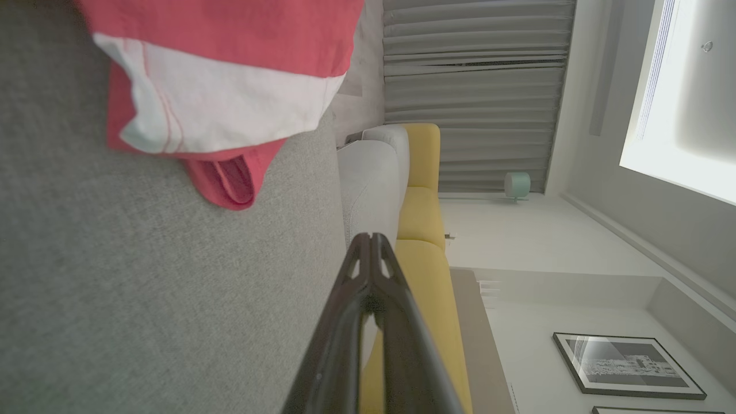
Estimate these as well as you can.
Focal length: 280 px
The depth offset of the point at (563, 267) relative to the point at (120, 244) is 1.86 m.
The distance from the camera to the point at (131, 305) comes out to 0.11 m.
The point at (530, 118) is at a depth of 3.22 m.
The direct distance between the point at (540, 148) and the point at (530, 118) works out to 0.38 m.
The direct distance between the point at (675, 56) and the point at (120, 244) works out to 3.44 m.
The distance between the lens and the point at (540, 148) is 3.32 m.
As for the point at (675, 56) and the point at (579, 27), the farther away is the point at (579, 27).
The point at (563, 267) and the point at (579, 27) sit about 2.57 m from each other.
